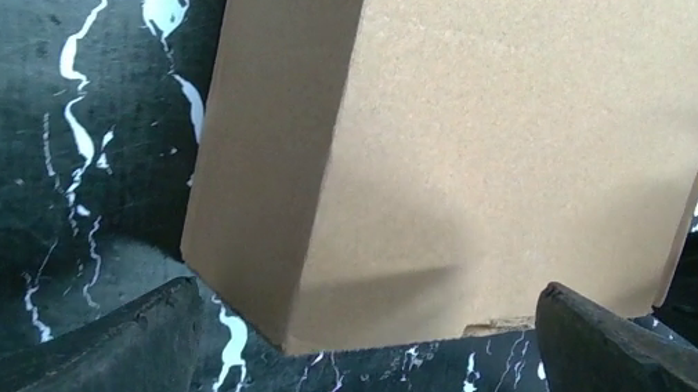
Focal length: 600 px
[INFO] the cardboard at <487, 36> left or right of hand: right
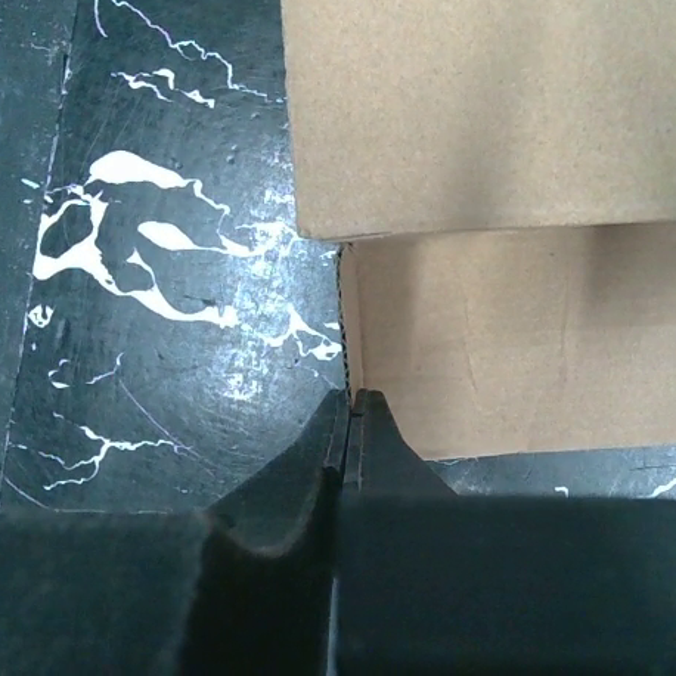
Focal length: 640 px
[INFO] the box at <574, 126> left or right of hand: right
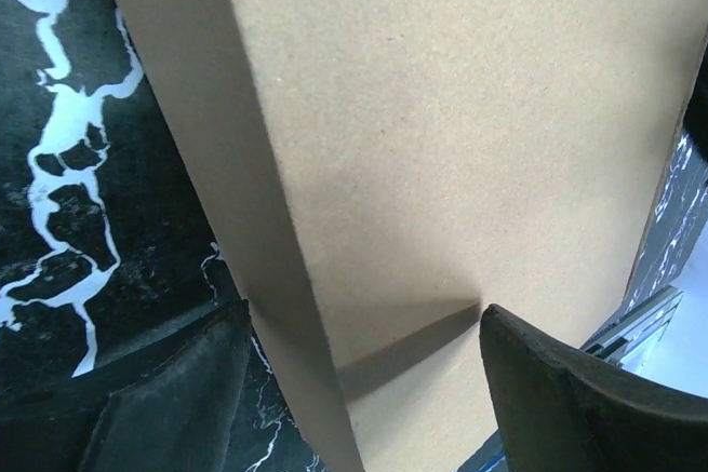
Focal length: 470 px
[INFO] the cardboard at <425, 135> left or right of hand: right
